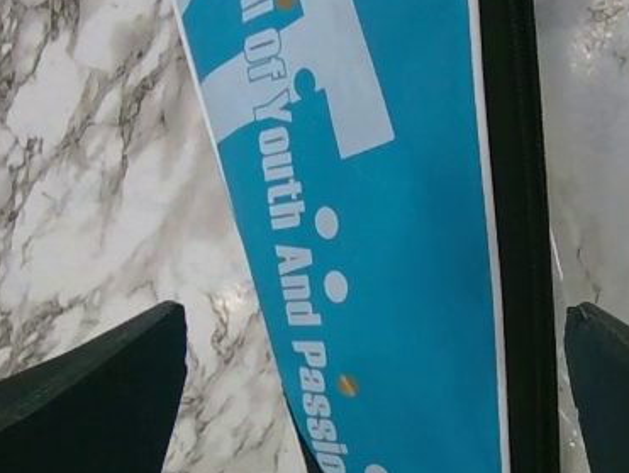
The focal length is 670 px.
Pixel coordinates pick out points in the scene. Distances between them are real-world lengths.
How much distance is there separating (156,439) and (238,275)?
20.1 centimetres

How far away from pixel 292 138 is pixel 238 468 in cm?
17.9

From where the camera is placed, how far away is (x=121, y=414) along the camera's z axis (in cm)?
11.8

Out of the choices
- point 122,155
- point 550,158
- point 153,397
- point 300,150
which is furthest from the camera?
point 122,155

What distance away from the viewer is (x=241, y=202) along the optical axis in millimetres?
279

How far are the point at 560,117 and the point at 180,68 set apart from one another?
0.620ft

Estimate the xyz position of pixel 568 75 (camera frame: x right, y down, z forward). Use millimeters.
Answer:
(105, -67, 263)

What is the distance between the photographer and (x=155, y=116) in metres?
0.352

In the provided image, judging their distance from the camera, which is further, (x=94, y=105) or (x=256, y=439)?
(x=94, y=105)

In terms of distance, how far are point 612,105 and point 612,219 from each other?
0.046 metres

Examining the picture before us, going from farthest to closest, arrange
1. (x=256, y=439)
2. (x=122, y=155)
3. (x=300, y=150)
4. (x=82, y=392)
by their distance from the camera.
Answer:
(x=122, y=155)
(x=256, y=439)
(x=300, y=150)
(x=82, y=392)

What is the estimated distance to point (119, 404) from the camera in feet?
0.386

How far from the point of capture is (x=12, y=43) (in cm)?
39.1

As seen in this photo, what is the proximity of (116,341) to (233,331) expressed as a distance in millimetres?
217

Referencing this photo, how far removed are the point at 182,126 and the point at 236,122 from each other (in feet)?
0.262

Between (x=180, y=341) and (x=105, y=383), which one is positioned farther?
(x=180, y=341)

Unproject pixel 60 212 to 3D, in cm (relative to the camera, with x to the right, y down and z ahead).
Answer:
(-13.7, -1.3, 38.0)

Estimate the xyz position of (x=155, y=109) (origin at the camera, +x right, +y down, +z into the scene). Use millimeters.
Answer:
(-80, -65, 351)

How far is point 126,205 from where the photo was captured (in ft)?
1.186

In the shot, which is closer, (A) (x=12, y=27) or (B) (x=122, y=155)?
(B) (x=122, y=155)

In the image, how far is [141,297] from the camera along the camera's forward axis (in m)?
0.359

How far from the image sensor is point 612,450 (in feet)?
0.366

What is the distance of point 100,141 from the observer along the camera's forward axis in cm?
36.7
